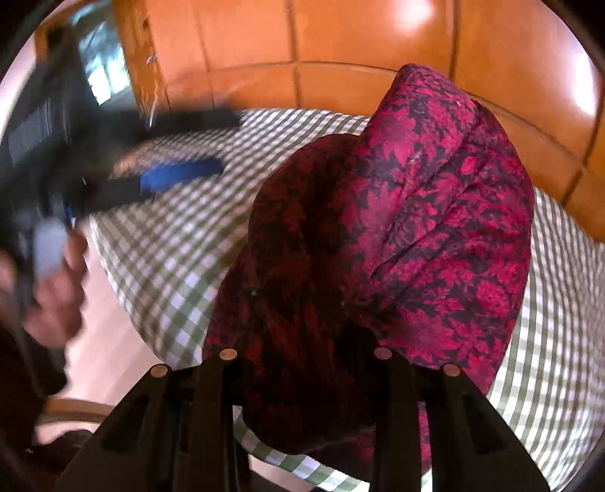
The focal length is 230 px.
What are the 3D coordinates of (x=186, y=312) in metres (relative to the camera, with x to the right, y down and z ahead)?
(-0.125, 0.064, 0.234)

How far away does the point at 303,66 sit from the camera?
0.52 m

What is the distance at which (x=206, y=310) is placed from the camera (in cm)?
23.4

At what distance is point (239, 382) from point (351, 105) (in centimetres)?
68.1

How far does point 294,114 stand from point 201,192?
0.40 metres

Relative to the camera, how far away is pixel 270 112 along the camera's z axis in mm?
646

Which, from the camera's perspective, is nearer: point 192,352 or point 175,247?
point 192,352

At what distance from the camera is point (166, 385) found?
63 millimetres

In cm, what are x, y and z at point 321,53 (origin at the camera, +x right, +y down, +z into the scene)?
(5.7, -53.9, 46.6)

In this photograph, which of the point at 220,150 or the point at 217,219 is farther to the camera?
the point at 220,150

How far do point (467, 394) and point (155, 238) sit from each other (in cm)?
38.9

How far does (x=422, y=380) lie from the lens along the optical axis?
7.2cm

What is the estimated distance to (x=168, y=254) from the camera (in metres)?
0.29

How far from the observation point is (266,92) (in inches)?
25.30

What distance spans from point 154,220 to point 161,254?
9.2 centimetres

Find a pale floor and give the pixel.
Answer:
[109,341]

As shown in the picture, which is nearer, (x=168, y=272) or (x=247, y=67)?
(x=168, y=272)

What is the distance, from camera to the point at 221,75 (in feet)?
2.13
